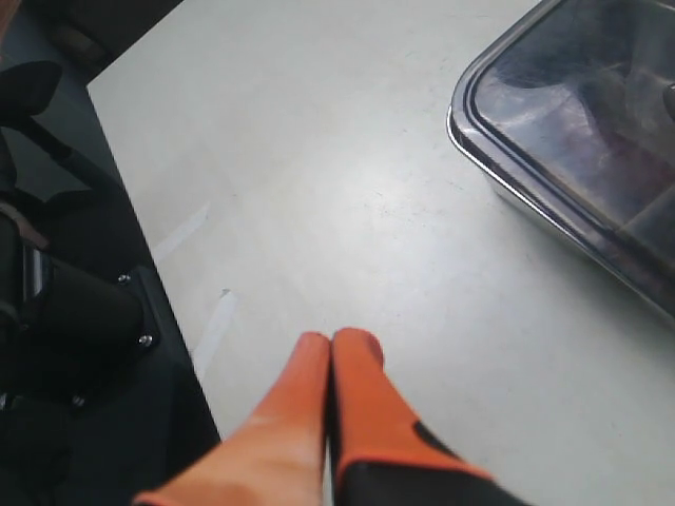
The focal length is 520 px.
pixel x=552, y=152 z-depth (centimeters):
25.6
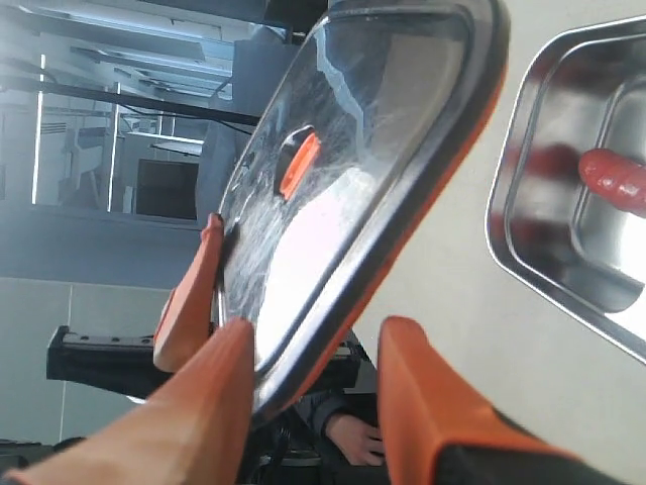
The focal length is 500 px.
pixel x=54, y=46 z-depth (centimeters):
429.6
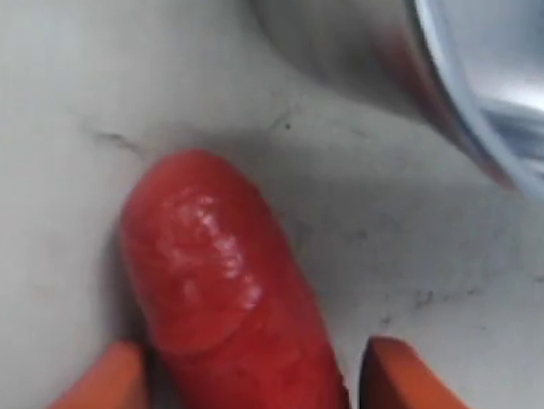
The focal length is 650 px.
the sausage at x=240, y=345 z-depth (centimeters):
9.8
